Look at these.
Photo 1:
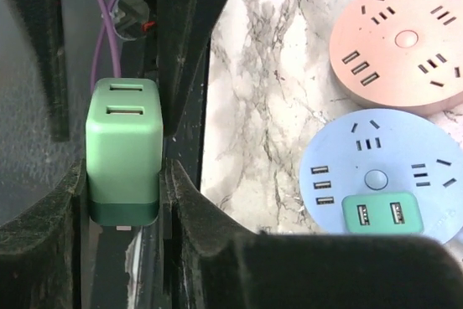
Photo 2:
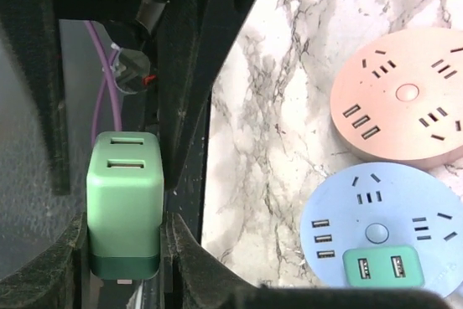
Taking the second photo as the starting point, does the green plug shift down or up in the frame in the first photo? up
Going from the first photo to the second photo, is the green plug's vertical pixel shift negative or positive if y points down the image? positive
